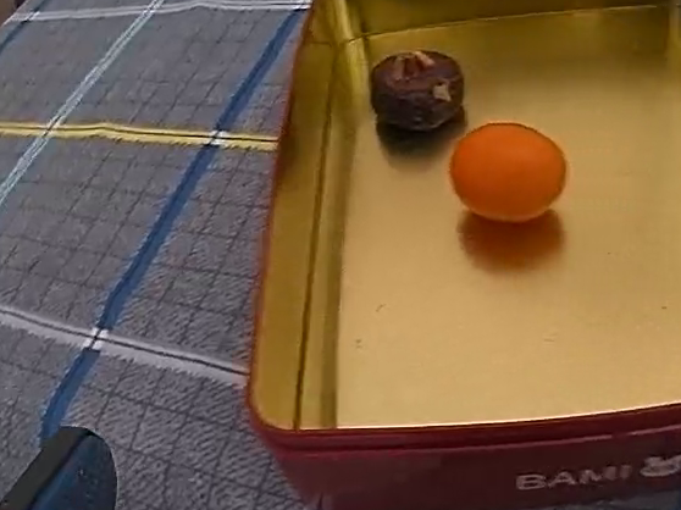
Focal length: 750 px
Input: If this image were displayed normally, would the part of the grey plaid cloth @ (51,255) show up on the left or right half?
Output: left
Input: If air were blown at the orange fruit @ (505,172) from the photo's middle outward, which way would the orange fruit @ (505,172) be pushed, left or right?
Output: right
